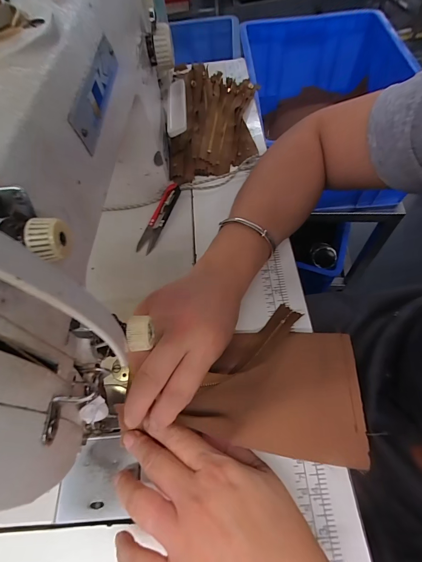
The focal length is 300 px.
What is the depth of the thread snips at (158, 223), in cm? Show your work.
Opposite edges: (173, 182), (138, 251)
Physical size ≈ 9.6 cm
Size in the image = √((173 − 138)² + (251 − 182)²) = 77 px
Distance = focal length × physical size / size in the image = 300 × 9.6 / 77 = 37.4 cm
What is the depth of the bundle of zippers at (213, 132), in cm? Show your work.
Opposite edges: (203, 63), (203, 176)
Physical size ≈ 17.0 cm
Size in the image = 176 − 63 = 113 px
Distance = focal length × physical size / size in the image = 300 × 17.0 / 113 = 45.1 cm
